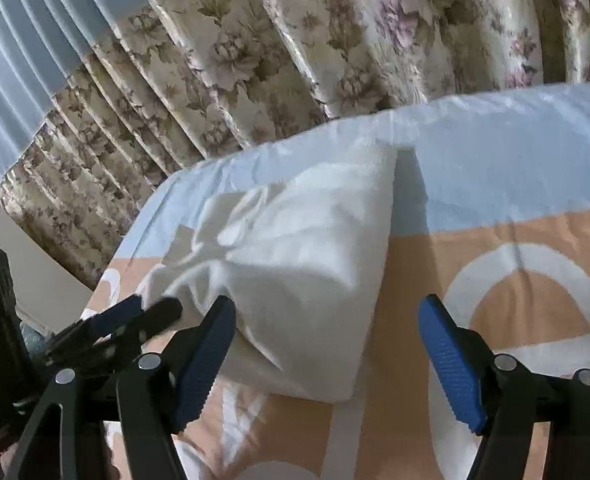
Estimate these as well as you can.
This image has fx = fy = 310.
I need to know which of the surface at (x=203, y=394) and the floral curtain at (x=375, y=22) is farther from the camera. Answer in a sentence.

That's the floral curtain at (x=375, y=22).

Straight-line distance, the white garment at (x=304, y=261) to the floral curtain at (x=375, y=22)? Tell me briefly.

About 54.4 cm, straight-line.

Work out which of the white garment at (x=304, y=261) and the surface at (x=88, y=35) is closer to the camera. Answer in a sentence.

The white garment at (x=304, y=261) is nearer the lens.

